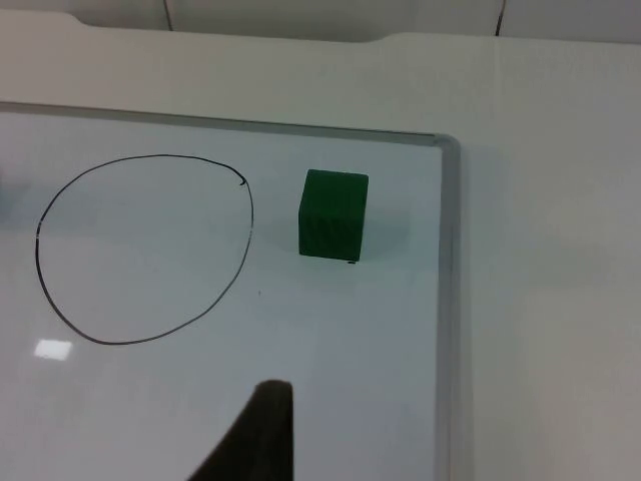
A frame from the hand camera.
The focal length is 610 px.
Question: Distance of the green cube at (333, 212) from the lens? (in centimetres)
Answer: 45.1 centimetres.

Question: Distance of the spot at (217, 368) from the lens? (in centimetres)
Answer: 42.3 centimetres.

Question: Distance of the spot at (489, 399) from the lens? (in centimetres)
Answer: 41.0 centimetres.

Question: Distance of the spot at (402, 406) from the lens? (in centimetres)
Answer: 40.2 centimetres.

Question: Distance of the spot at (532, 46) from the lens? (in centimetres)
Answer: 69.5 centimetres.

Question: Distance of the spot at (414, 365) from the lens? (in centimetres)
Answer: 42.3 centimetres.

